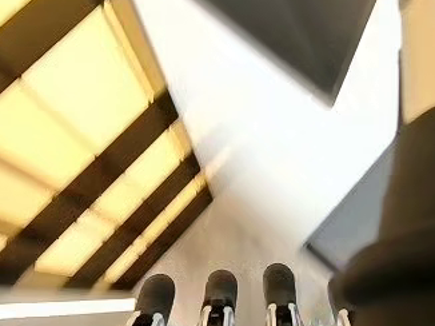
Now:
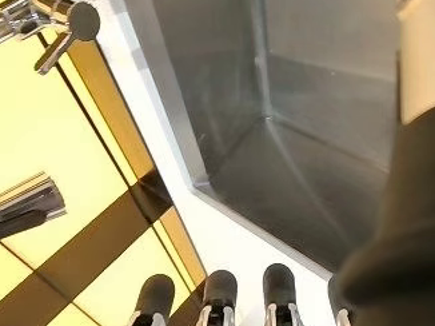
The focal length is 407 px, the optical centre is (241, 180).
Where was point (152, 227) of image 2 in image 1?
[101, 7]
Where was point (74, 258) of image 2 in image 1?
[15, 35]
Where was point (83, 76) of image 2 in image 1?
out of view
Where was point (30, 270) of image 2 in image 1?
out of view
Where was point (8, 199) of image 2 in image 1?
out of view
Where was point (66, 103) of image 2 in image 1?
out of view
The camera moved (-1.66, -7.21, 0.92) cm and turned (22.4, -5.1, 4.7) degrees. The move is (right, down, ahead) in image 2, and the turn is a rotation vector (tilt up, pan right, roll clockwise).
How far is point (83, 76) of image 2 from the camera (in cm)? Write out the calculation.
In image 1: out of view, so can't triangulate
Estimated depth ≈ 61.3 cm
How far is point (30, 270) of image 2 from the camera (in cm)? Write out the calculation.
In image 1: out of view, so can't triangulate
Estimated depth ≈ 72.6 cm
